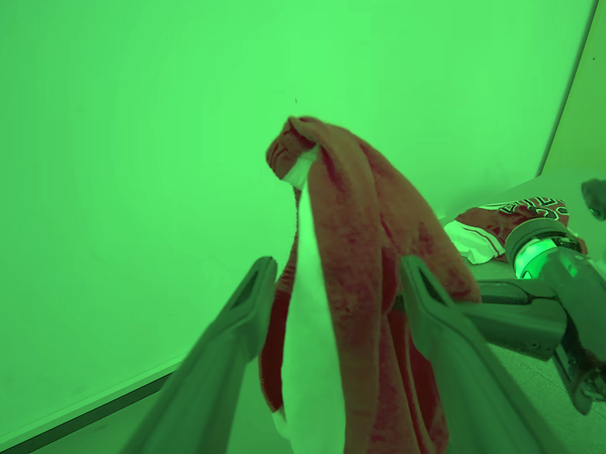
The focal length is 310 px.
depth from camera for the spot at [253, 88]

The spot at [253, 88] lies at roughly 595 millimeters from the camera.

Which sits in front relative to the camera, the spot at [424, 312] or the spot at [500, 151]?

Depth-wise, of the spot at [424, 312] and the spot at [500, 151], the nearer is the spot at [424, 312].

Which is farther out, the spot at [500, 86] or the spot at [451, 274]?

Checking the spot at [500, 86] against the spot at [451, 274], the farther from the camera turns out to be the spot at [500, 86].

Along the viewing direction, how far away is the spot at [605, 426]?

The estimated depth of the spot at [605, 426] from the camera is 310 millimeters.

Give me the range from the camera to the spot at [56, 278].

The distance between the lens and the spot at [56, 278] is 539 millimeters.

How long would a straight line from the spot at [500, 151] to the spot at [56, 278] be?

The spot at [500, 151] and the spot at [56, 278] are 1440 millimeters apart.

